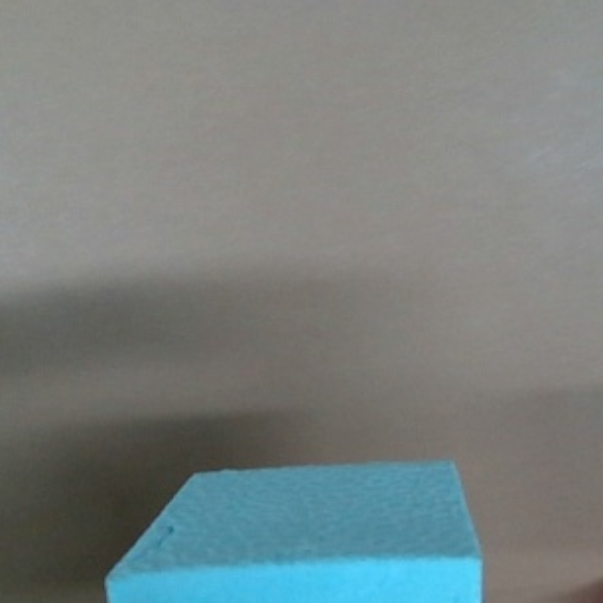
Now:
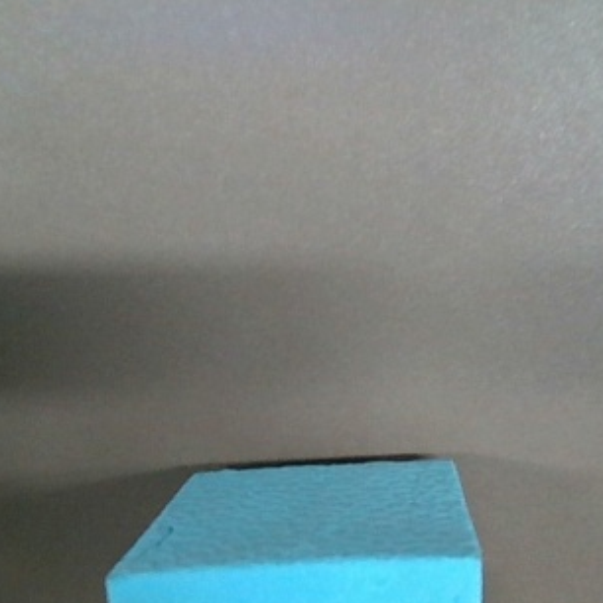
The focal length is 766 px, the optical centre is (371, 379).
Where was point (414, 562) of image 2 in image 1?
moved
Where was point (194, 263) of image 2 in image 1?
[65, 553]
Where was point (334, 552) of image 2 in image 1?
moved
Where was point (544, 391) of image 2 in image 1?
out of view
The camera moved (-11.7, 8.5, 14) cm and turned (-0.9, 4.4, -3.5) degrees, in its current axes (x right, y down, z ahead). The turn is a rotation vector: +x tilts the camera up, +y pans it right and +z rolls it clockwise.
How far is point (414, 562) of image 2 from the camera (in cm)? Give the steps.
Same point in image 1: it moved, so can't triangulate
Estimated depth ~ 11.0 cm
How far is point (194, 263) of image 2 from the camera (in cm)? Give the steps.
Same point in image 1: (65, 553)
Lens distortion: small
Without the rotation = (65, 553) rotated by (0.9, -4.4, 3.5) degrees = (-15, 525)
Parallax in y = 525 - 263 = 262 px
Pixels from centre = 525 - 379 = 146 px
Depth = (focal length * move down - pixels from centre * move ahead) / parallax = (766 * 8.5 - 146 * 14) / 262 = (6511 - 2044) / 262 = 4467 / 262 = 17.0 cm
